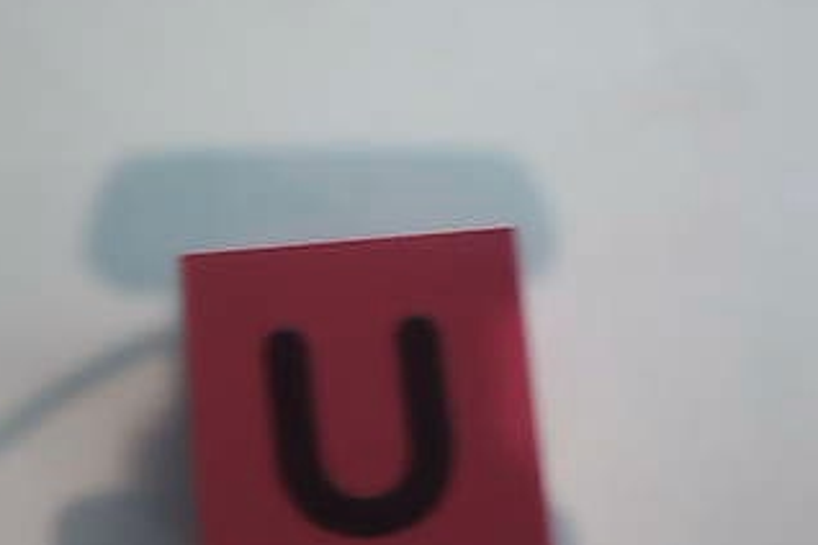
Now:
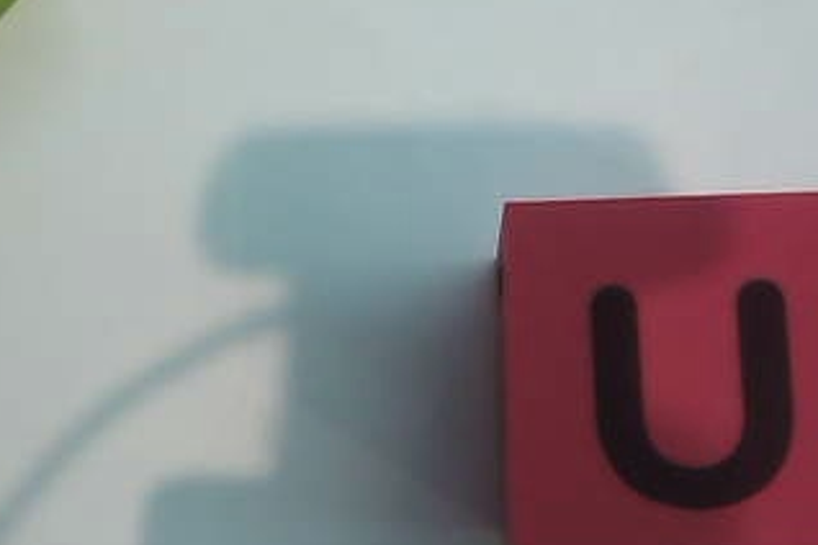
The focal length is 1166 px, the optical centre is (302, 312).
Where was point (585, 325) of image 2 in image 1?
[260, 370]
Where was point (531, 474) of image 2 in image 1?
[216, 517]
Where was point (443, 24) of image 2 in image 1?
[155, 74]
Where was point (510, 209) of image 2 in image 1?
[186, 261]
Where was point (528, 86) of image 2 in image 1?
[240, 131]
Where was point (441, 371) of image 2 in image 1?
[171, 413]
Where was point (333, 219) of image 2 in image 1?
[58, 271]
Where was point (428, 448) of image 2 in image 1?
[163, 490]
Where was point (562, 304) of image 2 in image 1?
[237, 351]
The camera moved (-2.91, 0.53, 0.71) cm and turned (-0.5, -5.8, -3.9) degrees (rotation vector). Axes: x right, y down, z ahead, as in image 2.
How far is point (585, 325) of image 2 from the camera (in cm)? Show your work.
In image 1: (260, 370)
Lens distortion: small
Without the rotation = (260, 370) rotated by (0.5, 5.8, 3.9) degrees = (375, 361)
Disparity in x = 375 - 585 = -210 px
Pixels from centre = 375 - 302 = 73 px
Depth = (focal length × move right - pixels from centre × move ahead) / disparity = (1166 × (-2.91) - 73 × 0.71) / (-210) = (-3393.06 - 51.83) / (-210) = -3444.89 / (-210) = 16.4 cm
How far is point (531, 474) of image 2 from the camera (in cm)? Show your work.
In image 1: (216, 517)
Lens distortion: small
Without the rotation = (216, 517) rotated by (0.5, 5.8, 3.9) degrees = (321, 504)
Disparity in x = 321 - 531 = -210 px
Pixels from centre = 321 - 302 = 19 px
Depth = (focal length × move right - pixels from centre × move ahead) / disparity = (1166 × (-2.91) - 19 × 0.71) / (-210) = (-3393.06 - 13.49) / (-210) = -3406.55 / (-210) = 16.2 cm
